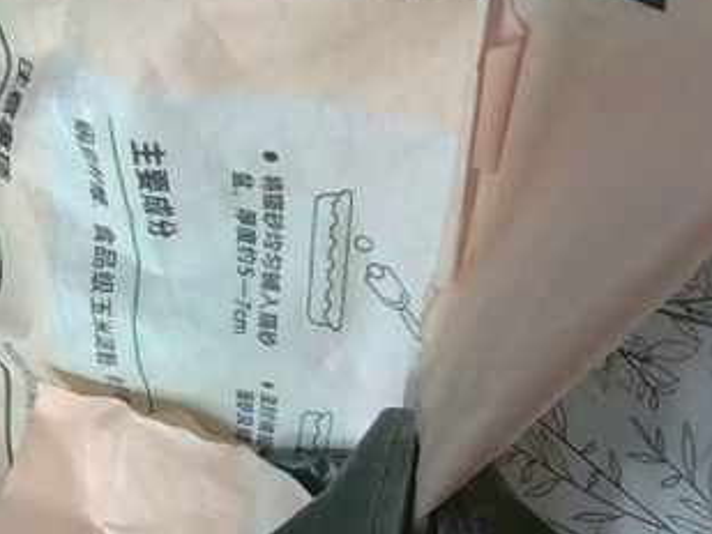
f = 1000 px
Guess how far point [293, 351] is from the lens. 13.9 cm
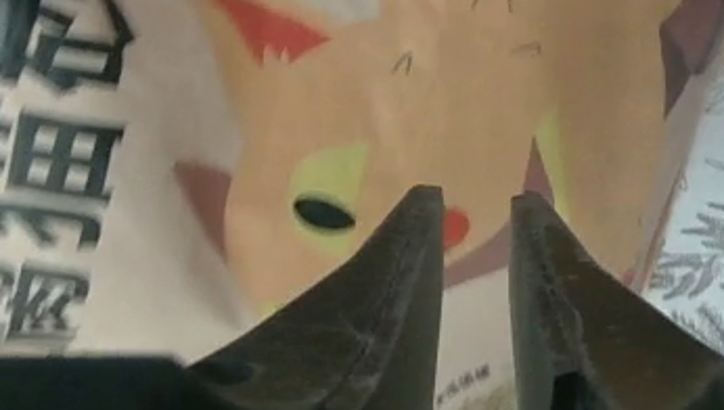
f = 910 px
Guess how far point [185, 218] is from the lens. 18.8 cm
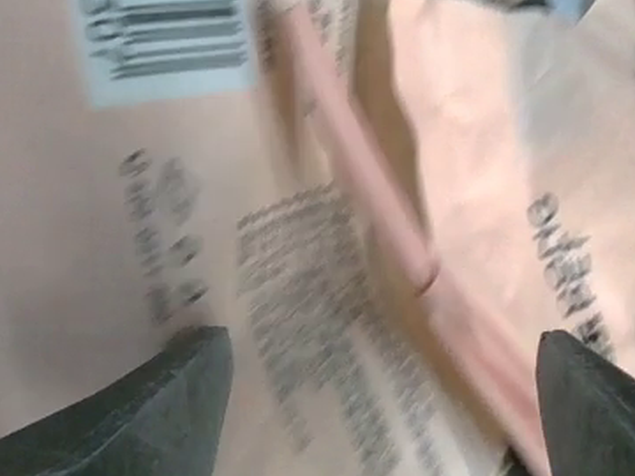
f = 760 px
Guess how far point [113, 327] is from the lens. 15.3 cm
